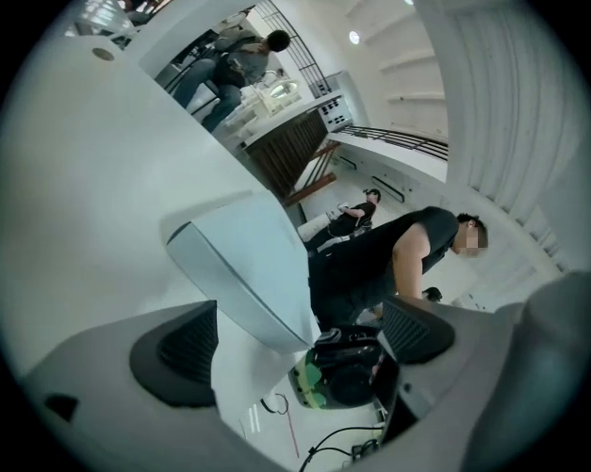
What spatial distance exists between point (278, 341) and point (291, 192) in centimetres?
330.9

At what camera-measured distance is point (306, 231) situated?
9.267 ft

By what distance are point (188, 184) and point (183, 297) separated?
183mm

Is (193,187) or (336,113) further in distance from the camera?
(336,113)

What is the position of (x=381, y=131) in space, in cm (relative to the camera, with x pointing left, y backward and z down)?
(-259.5, -330.6, -318.1)

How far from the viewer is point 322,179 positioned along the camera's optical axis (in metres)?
2.804

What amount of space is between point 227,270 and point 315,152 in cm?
499.9

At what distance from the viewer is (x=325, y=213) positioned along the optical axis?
275.9 cm

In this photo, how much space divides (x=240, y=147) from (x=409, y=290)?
9.102 ft

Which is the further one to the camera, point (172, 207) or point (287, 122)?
point (287, 122)

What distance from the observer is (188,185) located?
200mm

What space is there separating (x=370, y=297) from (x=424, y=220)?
411mm

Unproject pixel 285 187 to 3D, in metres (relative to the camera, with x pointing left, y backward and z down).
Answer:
(0.234, -3.061, -1.094)

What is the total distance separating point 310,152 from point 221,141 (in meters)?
3.115

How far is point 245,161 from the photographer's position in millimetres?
2039

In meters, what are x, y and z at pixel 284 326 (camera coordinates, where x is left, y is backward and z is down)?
(0.016, -0.179, 0.126)

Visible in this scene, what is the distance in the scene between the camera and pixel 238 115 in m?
1.952

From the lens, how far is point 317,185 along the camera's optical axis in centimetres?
283.6

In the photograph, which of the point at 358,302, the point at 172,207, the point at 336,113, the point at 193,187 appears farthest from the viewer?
the point at 336,113

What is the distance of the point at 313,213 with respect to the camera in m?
4.300

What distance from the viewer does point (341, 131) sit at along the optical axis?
485.6cm

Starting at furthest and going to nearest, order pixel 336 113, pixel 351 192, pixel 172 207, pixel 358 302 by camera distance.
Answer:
pixel 336 113 > pixel 351 192 > pixel 358 302 > pixel 172 207

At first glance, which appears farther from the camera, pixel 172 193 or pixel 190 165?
pixel 190 165
